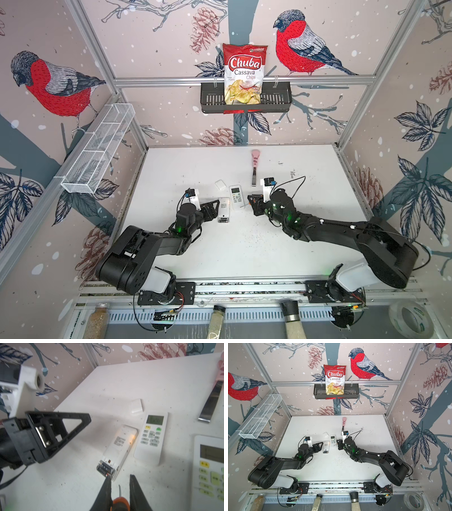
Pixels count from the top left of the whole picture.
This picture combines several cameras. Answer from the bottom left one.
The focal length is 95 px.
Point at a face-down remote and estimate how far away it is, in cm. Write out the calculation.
Location: (121, 443)
Opposite edges: (108, 446), (127, 455)
Apparent size = sqrt((127 - 108)^2 + (455 - 446)^2) = 21 px
True size: about 5.1 cm
Distance from the camera = focal length * true size / apparent size = 95 * 5.1 / 21 = 23.1 cm
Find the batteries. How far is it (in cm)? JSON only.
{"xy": [104, 469], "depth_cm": 21.2}
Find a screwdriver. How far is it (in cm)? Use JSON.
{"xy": [120, 502], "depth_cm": 7.3}
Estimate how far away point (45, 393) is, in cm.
50.4
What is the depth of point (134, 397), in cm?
33.7
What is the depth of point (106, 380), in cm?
48.2
